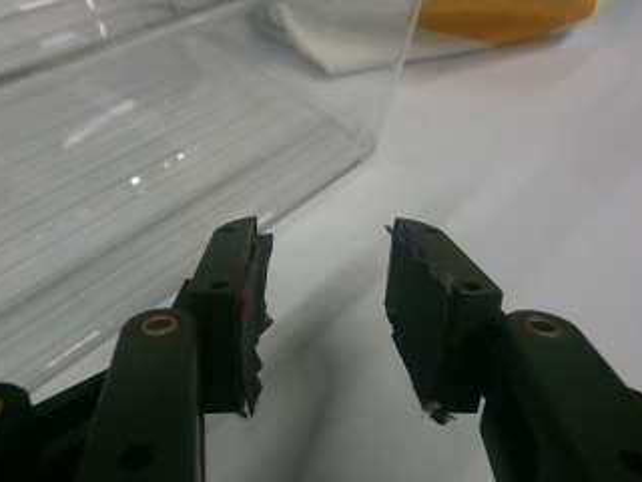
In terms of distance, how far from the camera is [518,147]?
19.4 cm

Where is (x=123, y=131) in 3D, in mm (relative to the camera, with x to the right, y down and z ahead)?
(-79, -44, 167)

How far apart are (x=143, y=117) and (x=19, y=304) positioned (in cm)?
9.0

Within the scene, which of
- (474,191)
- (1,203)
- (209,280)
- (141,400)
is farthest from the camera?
(474,191)

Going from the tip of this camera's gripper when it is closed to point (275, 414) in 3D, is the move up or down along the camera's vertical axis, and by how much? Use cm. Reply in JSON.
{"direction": "down", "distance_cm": 3.8}

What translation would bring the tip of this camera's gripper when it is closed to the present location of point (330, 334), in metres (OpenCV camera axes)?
(0.002, 0.020, 0.015)

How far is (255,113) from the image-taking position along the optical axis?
184 mm

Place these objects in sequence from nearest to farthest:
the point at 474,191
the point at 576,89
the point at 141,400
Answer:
1. the point at 141,400
2. the point at 474,191
3. the point at 576,89

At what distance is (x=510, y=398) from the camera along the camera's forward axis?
2.71 inches

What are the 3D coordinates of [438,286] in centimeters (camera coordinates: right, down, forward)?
(2.1, 0.8, 8.0)

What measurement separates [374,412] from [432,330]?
0.151ft

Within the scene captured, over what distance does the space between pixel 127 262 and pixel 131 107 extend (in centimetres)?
7.9

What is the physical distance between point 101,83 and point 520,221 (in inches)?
7.17

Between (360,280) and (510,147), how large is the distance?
0.100m

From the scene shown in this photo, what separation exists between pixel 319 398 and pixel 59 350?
0.238 feet

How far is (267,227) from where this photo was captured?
14.8 centimetres

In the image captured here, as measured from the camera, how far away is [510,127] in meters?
0.202

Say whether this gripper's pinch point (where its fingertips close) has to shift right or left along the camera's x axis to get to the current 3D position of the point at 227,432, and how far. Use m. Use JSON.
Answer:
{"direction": "left", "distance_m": 0.024}

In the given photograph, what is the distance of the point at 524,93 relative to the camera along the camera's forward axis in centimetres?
22.0

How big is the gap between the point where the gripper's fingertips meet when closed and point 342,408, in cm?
3.7

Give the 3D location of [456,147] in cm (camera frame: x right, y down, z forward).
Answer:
(5.6, -3.9, 18.8)

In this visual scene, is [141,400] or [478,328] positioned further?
[478,328]

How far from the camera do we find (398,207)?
163mm

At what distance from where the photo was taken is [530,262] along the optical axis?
156mm

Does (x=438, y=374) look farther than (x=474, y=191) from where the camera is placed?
No

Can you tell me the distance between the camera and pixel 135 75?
190mm

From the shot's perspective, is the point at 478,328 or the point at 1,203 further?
the point at 1,203
